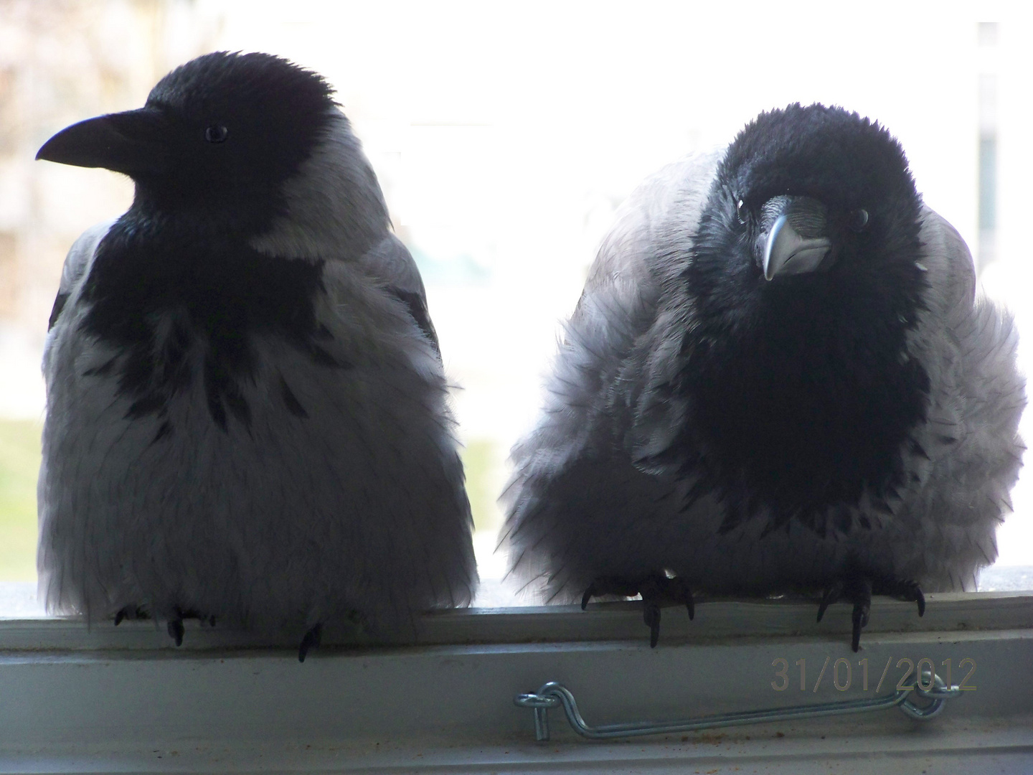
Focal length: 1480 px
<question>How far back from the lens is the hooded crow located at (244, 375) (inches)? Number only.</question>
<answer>22.2</answer>
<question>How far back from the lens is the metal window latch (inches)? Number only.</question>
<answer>22.3</answer>
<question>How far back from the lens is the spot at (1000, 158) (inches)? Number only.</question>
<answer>26.1</answer>
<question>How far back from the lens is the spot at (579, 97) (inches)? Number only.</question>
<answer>25.8</answer>
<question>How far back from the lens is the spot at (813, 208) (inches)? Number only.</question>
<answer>22.4</answer>
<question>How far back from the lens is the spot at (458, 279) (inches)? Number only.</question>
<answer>26.7</answer>
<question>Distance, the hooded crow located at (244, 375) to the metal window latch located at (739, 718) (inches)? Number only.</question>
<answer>9.0</answer>
